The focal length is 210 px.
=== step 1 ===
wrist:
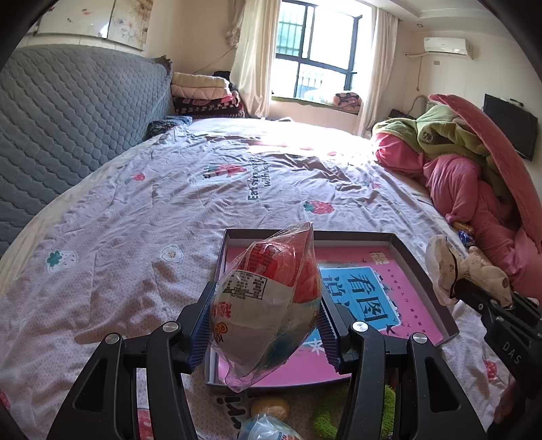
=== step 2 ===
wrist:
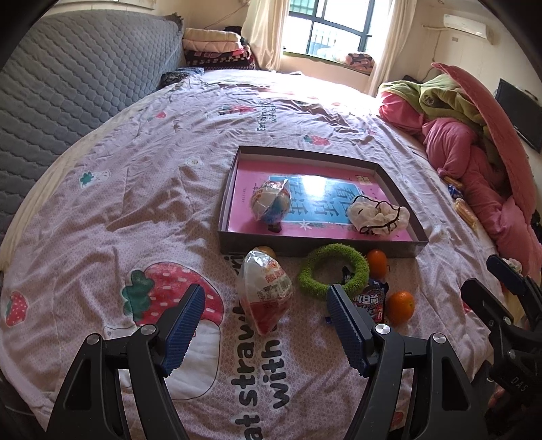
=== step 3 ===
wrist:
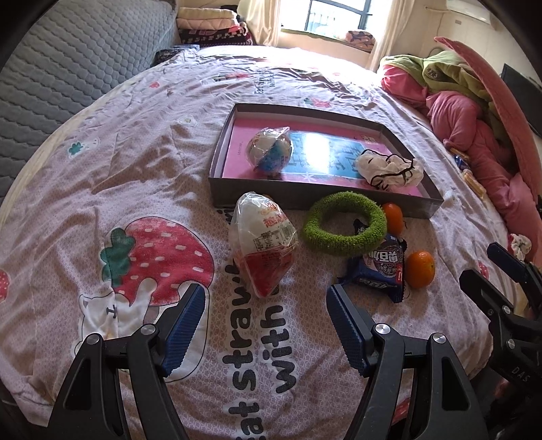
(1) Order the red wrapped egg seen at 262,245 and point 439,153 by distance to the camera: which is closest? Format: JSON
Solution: {"answer": "red wrapped egg seen at 262,245"}
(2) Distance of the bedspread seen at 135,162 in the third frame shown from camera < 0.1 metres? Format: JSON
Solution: {"answer": false}
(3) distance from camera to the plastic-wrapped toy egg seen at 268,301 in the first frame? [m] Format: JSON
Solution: {"answer_m": 0.075}
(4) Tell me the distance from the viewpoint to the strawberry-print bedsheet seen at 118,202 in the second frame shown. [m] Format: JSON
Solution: {"answer_m": 0.277}
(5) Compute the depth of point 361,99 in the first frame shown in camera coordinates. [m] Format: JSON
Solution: {"answer_m": 2.353}
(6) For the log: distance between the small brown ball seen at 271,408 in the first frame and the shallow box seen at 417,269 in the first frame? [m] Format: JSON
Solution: {"answer_m": 0.293}
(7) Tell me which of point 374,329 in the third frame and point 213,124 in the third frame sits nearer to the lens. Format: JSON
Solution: {"answer": "point 374,329 in the third frame"}
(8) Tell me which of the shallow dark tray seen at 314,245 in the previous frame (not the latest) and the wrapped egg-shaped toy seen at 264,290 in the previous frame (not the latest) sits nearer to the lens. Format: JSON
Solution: {"answer": "wrapped egg-shaped toy"}
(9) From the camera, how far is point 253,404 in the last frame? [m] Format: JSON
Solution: {"answer_m": 0.113}
